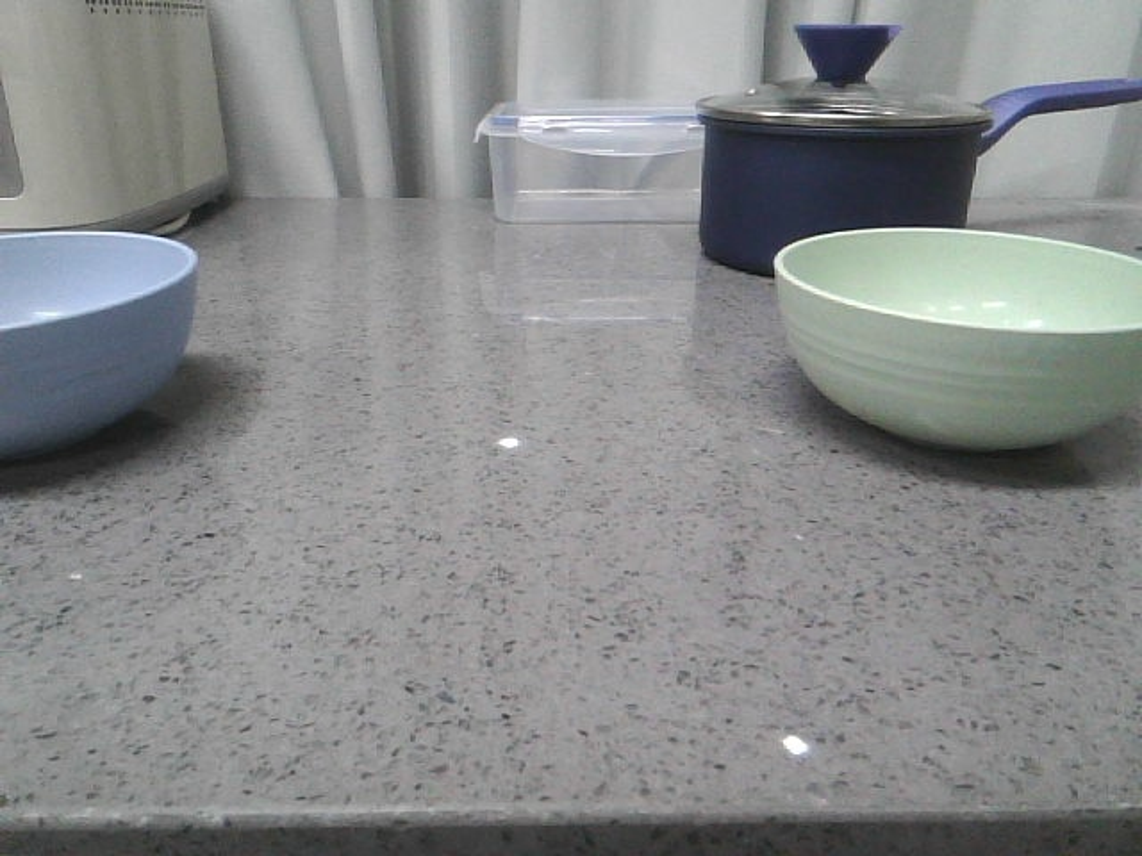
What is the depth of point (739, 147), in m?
0.500
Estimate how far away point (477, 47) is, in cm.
75.4
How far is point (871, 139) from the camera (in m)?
0.462
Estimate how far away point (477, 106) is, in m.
0.763
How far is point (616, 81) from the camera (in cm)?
79.7
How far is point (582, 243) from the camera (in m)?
0.648
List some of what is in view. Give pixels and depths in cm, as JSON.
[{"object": "white curtain", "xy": [329, 98], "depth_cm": 78.9}, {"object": "cream white toaster", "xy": [116, 107], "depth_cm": 52.2}, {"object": "clear plastic food container", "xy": [611, 163], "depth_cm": 81.6}, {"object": "blue saucepan with handle", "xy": [816, 154], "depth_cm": 47.3}]
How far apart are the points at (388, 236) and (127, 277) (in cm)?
42.2
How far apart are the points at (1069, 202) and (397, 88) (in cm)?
61.1
